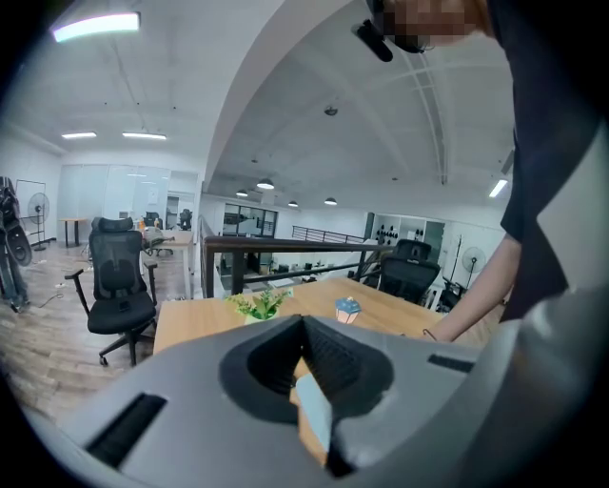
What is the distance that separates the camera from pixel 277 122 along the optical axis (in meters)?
2.501

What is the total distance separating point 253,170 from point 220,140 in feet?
11.736

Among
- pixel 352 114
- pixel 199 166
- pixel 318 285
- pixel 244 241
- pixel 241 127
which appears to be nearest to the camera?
pixel 244 241

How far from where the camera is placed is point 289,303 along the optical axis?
650 mm

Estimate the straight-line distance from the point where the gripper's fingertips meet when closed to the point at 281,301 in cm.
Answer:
39.7

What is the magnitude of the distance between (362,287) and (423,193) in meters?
4.853

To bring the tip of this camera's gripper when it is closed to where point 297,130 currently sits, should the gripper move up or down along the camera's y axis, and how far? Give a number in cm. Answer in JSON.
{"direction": "up", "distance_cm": 259.5}

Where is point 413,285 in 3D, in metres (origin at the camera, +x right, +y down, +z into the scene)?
(0.980, 0.371, 1.061)

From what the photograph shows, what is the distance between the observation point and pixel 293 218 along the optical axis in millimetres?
7346

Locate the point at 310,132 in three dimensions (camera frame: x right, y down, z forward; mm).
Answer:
(178, -2503, 2772)

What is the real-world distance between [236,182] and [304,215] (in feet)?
11.856

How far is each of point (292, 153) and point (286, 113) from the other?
145.7 centimetres

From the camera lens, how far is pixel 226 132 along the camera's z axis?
1.371 m

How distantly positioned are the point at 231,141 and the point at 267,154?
43.49 inches

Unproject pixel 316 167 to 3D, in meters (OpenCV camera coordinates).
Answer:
(0.438, -2.470, 4.306)

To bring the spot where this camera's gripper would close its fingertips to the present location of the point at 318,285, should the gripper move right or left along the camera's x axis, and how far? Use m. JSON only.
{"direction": "right", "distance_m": 0.094}

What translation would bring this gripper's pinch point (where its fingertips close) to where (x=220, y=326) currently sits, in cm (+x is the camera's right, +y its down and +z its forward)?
(-29.1, 23.1, 30.2)

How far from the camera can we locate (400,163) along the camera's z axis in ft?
10.586

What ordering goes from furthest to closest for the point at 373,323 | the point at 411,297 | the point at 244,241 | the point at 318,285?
the point at 411,297
the point at 318,285
the point at 244,241
the point at 373,323

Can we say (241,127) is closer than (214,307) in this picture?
No

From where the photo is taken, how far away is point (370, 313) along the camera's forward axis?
64.0cm

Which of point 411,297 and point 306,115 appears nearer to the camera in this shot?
point 411,297

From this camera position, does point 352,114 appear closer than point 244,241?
No

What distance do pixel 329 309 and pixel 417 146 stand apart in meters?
3.967

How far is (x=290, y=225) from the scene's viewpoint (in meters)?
7.460

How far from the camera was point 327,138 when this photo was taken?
9.503ft

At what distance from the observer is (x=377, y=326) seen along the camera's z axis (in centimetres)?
52.8
